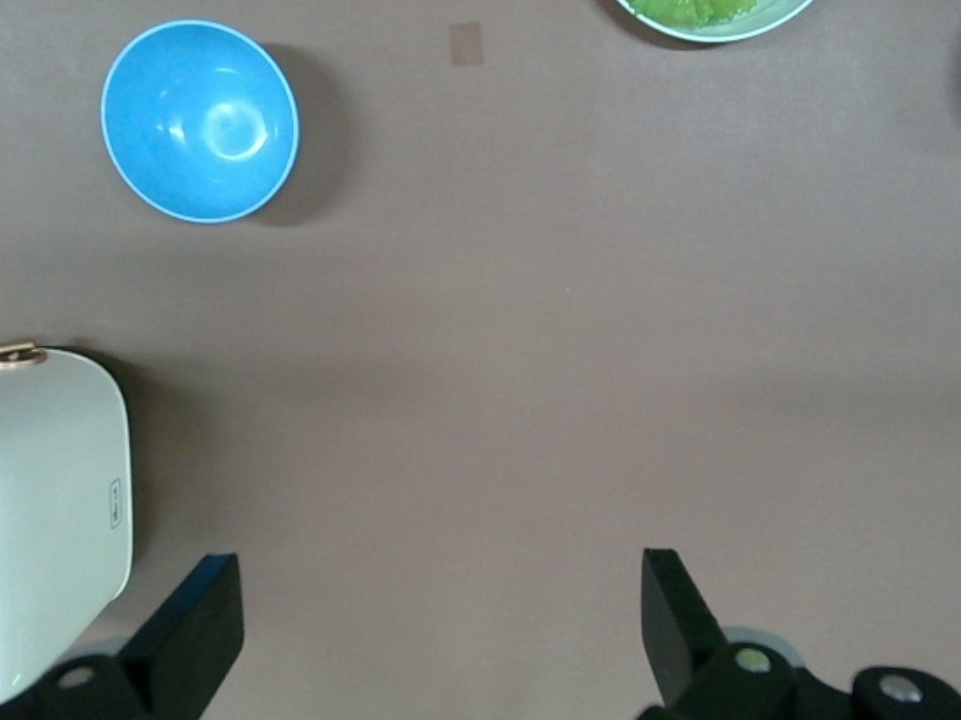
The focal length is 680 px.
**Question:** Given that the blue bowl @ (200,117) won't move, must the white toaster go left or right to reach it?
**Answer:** Right

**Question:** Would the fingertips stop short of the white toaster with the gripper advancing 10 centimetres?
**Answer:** Yep

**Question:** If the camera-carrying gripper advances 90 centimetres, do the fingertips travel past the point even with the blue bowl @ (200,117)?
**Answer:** Yep

